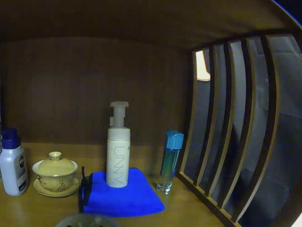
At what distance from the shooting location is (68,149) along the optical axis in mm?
356

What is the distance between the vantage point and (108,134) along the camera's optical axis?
0.32m

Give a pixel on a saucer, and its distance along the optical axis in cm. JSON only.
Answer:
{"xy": [61, 194], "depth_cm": 24.2}

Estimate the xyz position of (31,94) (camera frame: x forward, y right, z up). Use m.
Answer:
(0.321, -0.243, 0.059)

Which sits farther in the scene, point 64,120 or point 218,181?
point 64,120

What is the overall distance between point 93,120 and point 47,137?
0.11 meters

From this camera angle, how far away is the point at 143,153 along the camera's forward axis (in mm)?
423

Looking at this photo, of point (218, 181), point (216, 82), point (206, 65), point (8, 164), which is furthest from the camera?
point (206, 65)

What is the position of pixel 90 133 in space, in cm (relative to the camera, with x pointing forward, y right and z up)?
(37.3, -13.1, -4.8)

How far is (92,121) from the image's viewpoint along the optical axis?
37.3 cm

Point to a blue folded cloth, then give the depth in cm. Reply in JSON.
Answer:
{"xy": [122, 199], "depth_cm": 25.7}

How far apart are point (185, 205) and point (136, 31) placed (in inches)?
15.61

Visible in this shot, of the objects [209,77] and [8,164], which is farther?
[209,77]

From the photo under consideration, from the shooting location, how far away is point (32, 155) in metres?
0.32

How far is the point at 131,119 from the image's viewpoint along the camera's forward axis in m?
0.40

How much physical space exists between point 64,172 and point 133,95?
0.788ft

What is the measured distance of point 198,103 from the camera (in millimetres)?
414

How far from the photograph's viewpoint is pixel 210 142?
34.9 cm

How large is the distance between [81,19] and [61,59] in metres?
0.12

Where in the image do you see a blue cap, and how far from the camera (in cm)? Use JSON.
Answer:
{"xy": [10, 140], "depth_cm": 21.5}

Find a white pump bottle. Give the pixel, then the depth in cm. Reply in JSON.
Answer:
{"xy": [118, 151], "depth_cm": 31.0}
